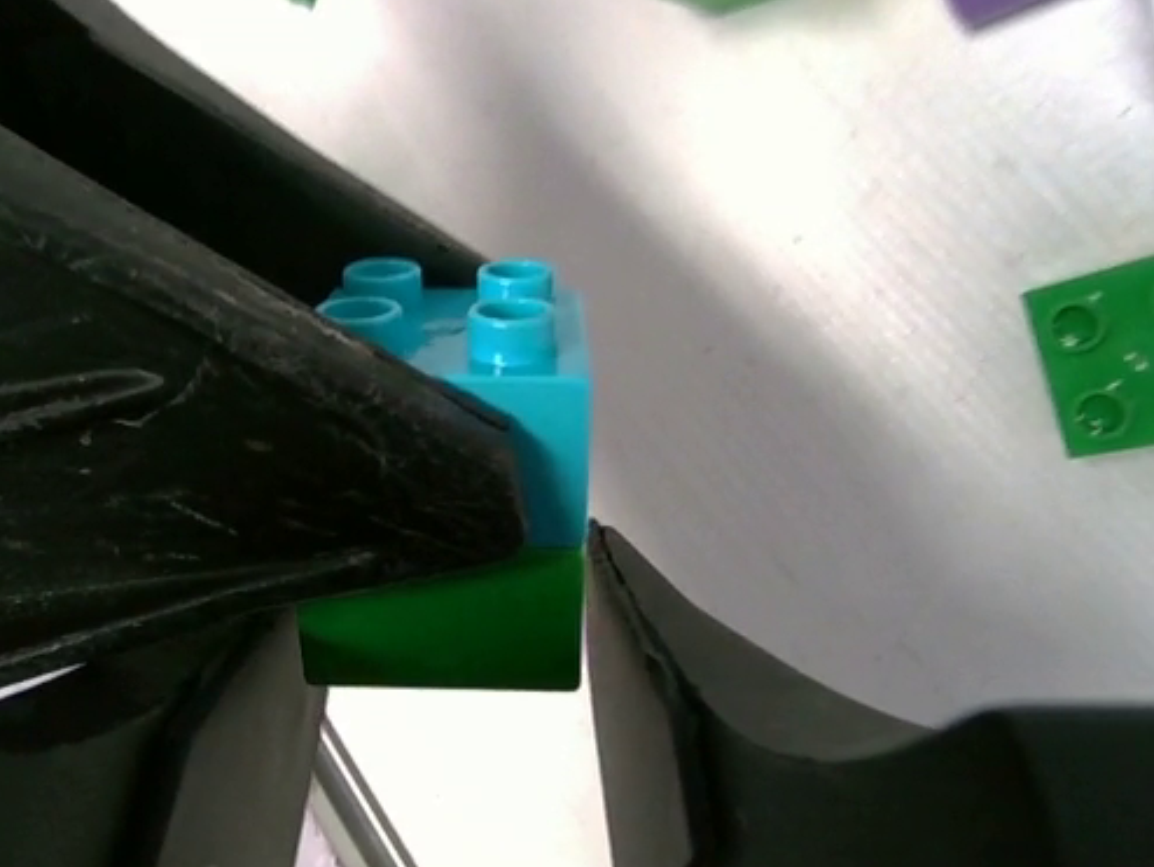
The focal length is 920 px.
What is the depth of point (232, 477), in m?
0.088
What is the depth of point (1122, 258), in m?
0.167
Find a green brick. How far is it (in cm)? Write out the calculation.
Position in the image: (503, 627)
Endpoints: (300, 619), (580, 619)
Span in pixels = 580 − 300 = 280 px
Actual span ≈ 3.2 cm
Distance = focal length × actual span ÷ span in pixels = 920 × 3.2 ÷ 280 = 10.5 cm
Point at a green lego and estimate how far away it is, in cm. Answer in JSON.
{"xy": [1141, 342], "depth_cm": 15.2}
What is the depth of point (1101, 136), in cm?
16.5
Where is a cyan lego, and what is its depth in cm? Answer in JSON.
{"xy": [508, 337], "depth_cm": 9.2}
